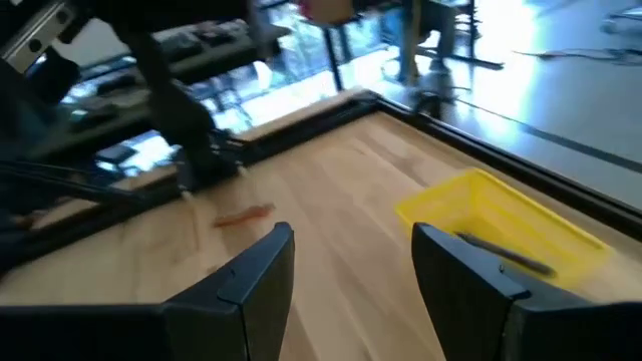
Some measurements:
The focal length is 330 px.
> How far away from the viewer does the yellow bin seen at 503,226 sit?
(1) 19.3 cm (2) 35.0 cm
2
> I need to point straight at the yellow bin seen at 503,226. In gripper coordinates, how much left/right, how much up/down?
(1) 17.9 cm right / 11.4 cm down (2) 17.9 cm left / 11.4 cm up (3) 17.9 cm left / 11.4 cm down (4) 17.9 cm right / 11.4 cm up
1
